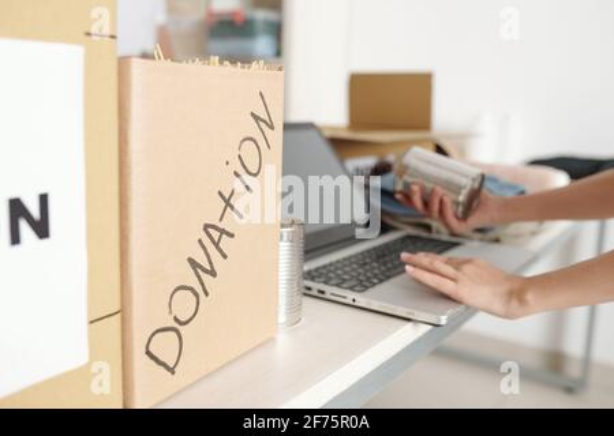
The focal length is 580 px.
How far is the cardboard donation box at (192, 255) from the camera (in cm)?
47.3
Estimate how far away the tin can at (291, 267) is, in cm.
61.3
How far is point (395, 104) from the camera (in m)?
1.459
